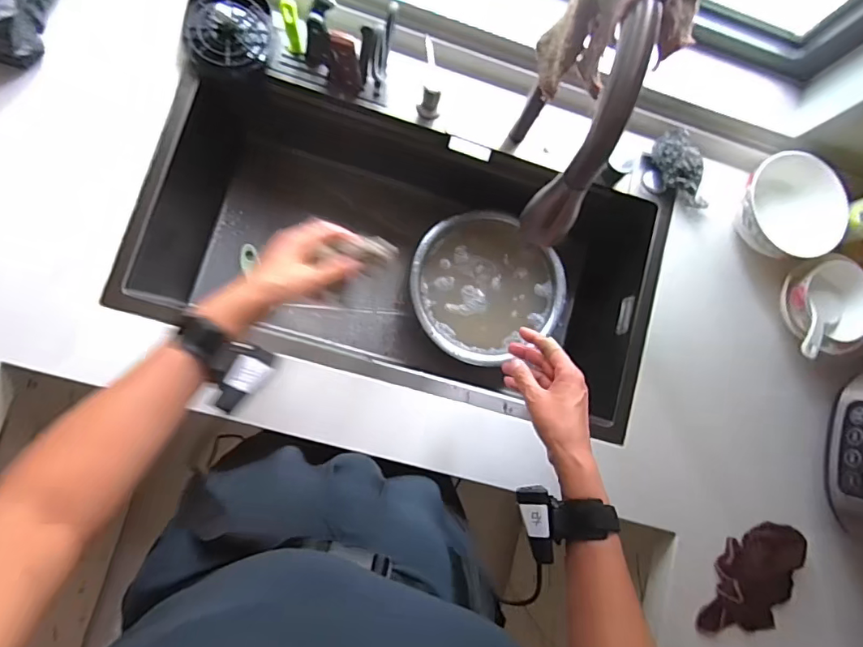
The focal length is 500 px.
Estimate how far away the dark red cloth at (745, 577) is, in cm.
72.4
